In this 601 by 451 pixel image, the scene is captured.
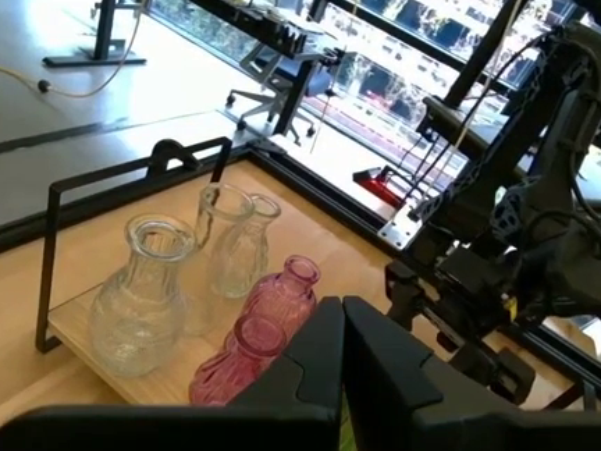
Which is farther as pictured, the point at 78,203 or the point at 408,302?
the point at 78,203

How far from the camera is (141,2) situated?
3518 millimetres

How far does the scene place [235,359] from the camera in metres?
0.310

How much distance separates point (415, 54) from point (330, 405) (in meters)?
3.420

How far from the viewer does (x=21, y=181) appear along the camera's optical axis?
1811 mm

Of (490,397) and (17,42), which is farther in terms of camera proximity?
(17,42)

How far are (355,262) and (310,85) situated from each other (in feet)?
6.576

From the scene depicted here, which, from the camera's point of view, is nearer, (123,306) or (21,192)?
(123,306)

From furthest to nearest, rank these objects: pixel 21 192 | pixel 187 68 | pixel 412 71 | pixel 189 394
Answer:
pixel 187 68
pixel 412 71
pixel 21 192
pixel 189 394

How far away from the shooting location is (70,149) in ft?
6.957

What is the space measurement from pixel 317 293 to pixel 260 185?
249mm

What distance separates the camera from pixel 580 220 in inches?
16.82

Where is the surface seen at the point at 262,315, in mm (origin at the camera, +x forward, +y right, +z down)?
(325, -28, 65)

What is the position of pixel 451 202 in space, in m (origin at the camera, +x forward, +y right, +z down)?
(0.689, 0.230, -0.035)

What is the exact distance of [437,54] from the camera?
3091 millimetres

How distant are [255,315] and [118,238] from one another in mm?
302

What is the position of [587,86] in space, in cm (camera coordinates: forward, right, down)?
(52.0, 33.0, -15.9)

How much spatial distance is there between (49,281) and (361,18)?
333.5 cm

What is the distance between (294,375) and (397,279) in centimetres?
44.4

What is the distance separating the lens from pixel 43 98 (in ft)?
7.792

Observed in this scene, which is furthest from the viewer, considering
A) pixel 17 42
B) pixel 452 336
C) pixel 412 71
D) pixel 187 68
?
pixel 187 68

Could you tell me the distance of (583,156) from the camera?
0.502 meters

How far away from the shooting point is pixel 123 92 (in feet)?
9.142
